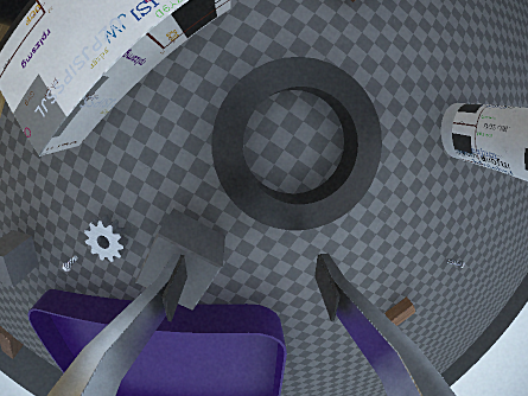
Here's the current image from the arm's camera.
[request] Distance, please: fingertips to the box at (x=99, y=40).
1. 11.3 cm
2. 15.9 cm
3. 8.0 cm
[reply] 2
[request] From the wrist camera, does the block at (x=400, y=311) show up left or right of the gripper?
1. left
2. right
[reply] 2
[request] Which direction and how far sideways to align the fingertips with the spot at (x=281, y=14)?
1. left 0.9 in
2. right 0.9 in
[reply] 2
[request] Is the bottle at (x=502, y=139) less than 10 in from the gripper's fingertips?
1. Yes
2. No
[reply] 1
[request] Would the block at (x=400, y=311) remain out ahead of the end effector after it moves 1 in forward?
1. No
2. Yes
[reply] 2
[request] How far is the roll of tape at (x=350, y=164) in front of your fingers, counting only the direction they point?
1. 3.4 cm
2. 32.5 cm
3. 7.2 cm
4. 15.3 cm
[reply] 1
